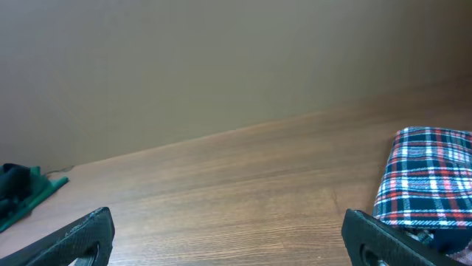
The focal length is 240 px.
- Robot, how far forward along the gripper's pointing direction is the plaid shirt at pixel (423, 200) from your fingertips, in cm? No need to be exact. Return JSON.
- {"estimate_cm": 13}
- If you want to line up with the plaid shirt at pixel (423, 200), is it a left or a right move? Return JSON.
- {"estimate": "right"}
